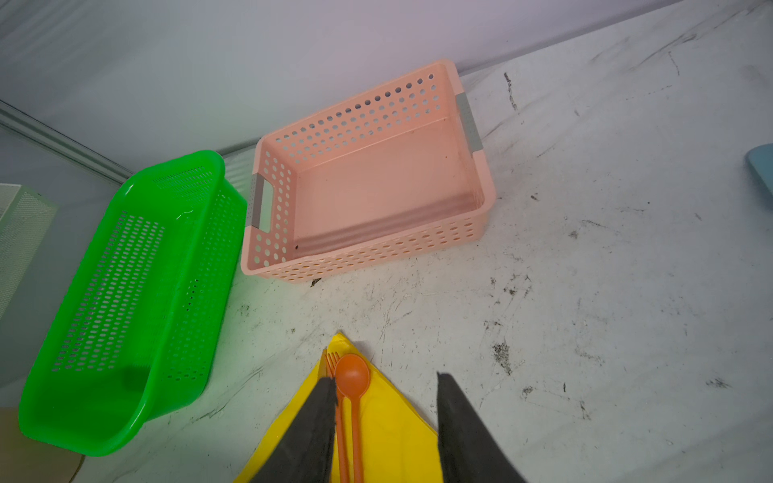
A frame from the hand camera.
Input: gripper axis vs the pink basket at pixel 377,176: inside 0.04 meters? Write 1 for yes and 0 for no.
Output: 1
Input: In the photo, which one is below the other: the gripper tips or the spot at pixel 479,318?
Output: The gripper tips
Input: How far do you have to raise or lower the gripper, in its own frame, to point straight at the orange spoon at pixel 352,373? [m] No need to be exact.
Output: 0.18 meters down
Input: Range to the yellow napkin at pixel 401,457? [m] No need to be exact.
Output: About 0.27 meters
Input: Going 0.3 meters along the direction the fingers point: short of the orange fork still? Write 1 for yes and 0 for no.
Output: 0
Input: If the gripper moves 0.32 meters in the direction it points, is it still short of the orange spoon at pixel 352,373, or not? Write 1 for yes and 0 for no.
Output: 0
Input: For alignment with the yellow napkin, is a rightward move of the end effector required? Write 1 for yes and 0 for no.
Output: 1
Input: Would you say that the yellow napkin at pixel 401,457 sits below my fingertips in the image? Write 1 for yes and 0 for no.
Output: 1
